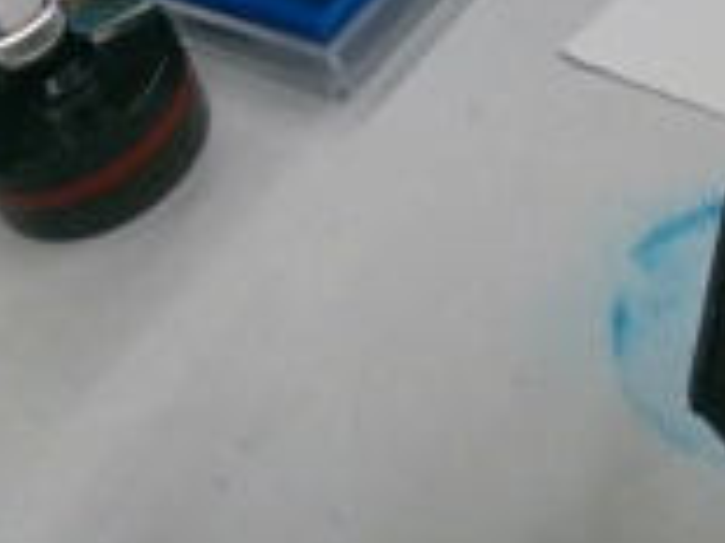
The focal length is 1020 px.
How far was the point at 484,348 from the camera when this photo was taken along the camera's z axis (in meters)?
0.166

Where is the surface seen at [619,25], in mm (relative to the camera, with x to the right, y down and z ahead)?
(49, -47, 202)

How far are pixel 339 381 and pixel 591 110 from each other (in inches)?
2.74

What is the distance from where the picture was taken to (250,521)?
0.515 ft

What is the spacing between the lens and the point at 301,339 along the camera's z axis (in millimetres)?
176

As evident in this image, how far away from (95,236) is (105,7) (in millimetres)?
47

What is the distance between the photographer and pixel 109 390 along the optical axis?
7.05 inches

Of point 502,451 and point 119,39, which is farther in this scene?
point 119,39

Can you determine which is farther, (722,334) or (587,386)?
(587,386)

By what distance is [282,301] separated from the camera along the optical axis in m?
0.182

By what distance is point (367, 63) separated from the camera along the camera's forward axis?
8.21 inches

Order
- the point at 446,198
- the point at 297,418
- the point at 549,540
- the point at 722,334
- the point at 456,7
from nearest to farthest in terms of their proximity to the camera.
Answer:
the point at 722,334, the point at 549,540, the point at 297,418, the point at 446,198, the point at 456,7

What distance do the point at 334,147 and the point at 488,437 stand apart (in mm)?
72

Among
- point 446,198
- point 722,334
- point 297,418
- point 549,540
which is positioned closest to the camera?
point 722,334

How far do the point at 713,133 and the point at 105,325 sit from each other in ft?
0.373

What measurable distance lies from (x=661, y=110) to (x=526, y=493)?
7.7cm

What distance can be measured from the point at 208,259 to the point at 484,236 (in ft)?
0.170

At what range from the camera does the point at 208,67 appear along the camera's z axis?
227 mm

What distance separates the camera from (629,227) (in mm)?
174

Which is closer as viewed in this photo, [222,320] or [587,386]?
[587,386]

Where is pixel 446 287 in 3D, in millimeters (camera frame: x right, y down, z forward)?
(14, 3, 175)

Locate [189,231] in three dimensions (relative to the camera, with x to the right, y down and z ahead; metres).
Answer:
(-0.034, -0.008, 0.198)

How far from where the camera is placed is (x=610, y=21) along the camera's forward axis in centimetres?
20.4
